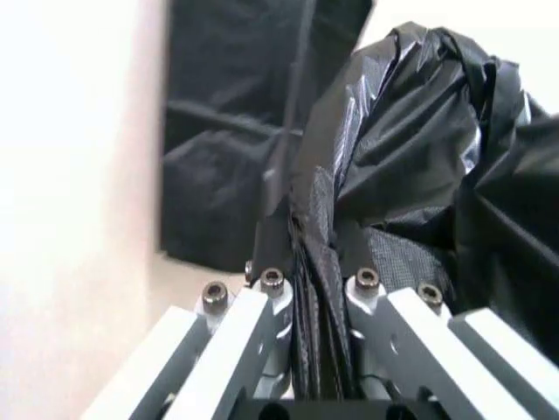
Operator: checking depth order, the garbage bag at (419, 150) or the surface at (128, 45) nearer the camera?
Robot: Looks like the garbage bag at (419, 150).
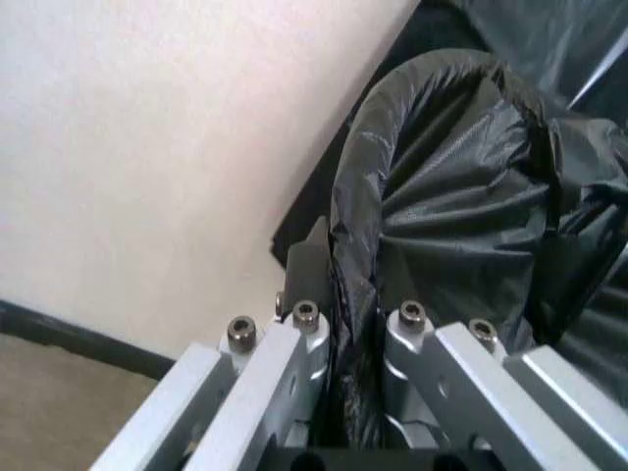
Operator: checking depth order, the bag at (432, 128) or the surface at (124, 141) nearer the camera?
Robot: Looks like the bag at (432, 128).
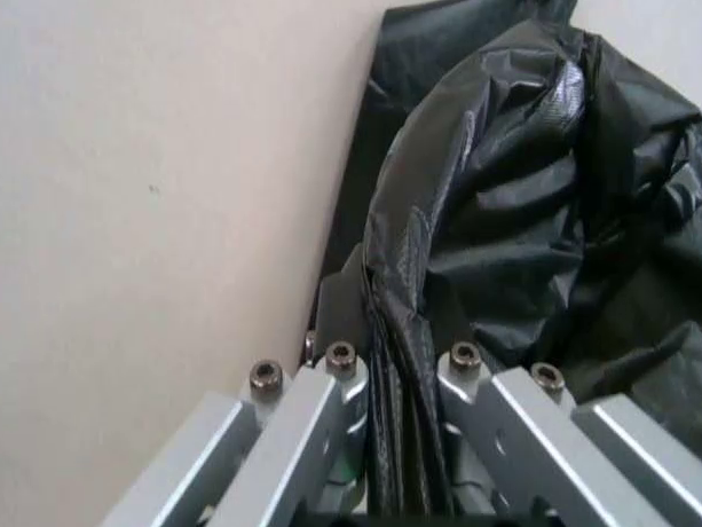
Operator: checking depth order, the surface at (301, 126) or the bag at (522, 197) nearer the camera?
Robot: Looks like the bag at (522, 197).
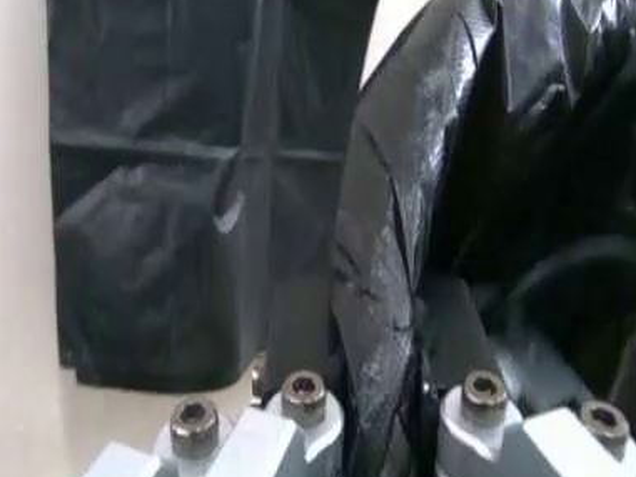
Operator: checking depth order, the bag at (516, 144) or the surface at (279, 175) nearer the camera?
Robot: Looks like the bag at (516, 144).
